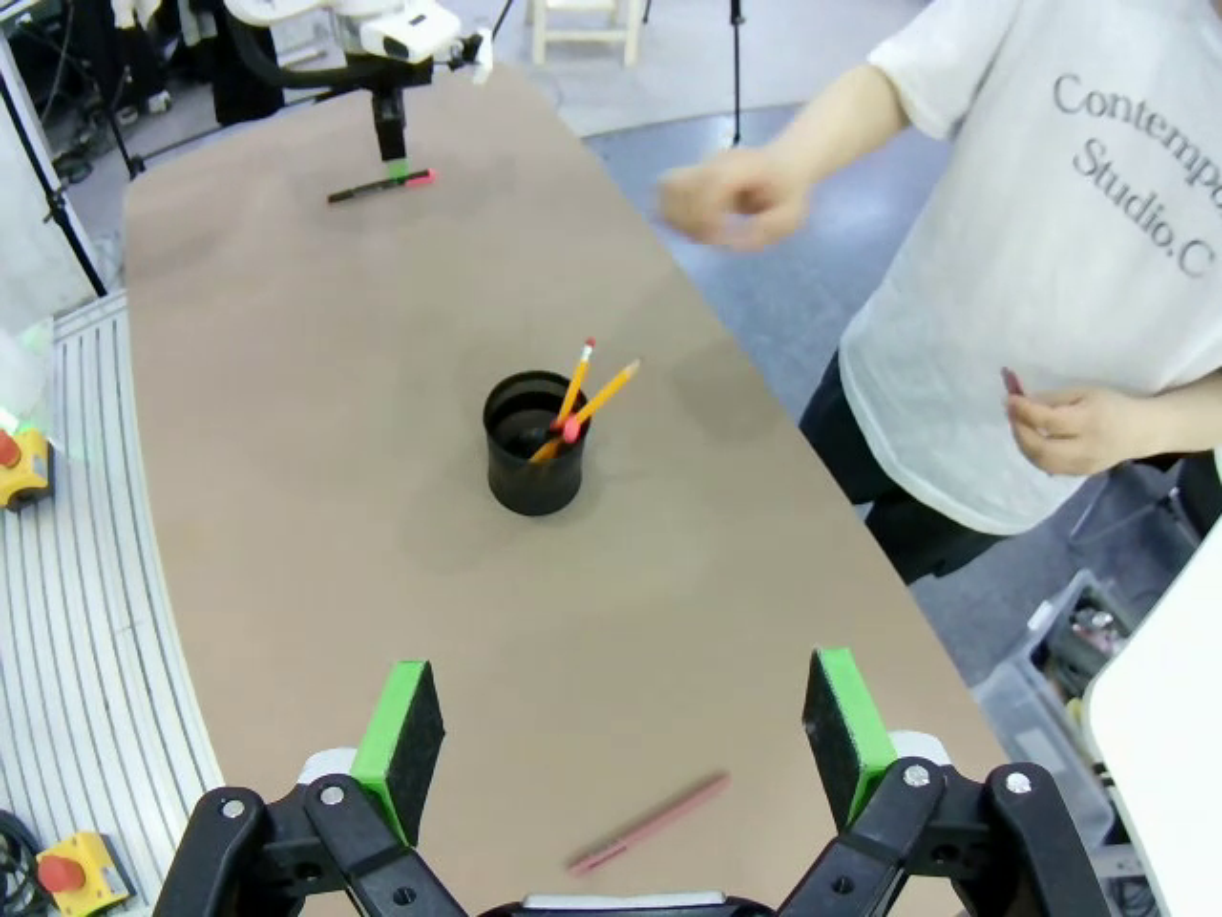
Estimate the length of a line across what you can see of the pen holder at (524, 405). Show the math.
Physical span: about 12.0 cm
Edges: (536, 371), (536, 514)
Span in the image = 514 - 371 = 143 px
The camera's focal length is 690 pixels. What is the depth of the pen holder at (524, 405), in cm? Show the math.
Depth = focal length * physical span / span in the image = 690 * 12.0 / 143 = 57.9 cm
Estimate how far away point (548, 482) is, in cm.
54.4
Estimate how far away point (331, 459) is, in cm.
59.5
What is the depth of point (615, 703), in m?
0.523
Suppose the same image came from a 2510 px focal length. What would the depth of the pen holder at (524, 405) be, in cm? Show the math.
Depth = focal length * physical span / span in the image = 2510 * 12.0 / 143 = 210.6 cm
